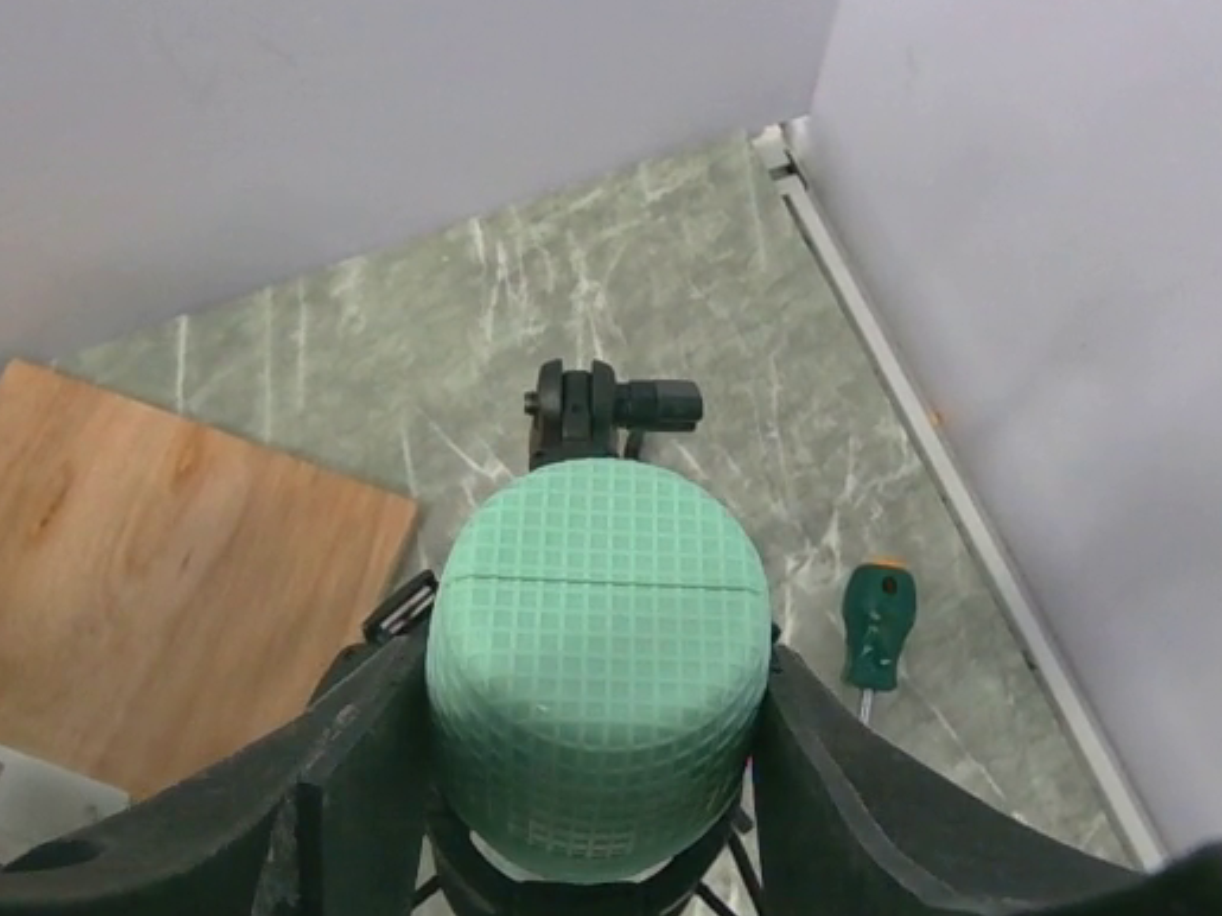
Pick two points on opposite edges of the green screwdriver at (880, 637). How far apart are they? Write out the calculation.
True size ≈ 5.9 cm
Opposite edges: (880, 561), (880, 689)
Size in the image = 689 − 561 = 128 px
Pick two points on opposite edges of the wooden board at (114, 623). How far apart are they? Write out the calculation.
True size ≈ 17.0 cm
Opposite edges: (63, 766), (187, 420)
Size in the image = √((187 − 63)² + (766 − 420)²) = 368 px
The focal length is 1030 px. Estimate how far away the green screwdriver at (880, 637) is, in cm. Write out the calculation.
Depth = focal length × true size ÷ size in the image = 1030 × 5.9 ÷ 128 = 47.5 cm
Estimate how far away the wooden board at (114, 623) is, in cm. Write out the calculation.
Depth = focal length × true size ÷ size in the image = 1030 × 17.0 ÷ 368 = 47.6 cm
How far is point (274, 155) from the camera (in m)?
0.468
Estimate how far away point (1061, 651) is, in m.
0.537
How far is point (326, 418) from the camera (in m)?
0.524
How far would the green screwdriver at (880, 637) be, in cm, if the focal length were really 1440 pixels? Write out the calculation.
Depth = focal length × true size ÷ size in the image = 1440 × 5.9 ÷ 128 = 66.4 cm
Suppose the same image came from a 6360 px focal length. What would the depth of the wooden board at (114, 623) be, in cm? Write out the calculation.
Depth = focal length × true size ÷ size in the image = 6360 × 17.0 ÷ 368 = 293.8 cm
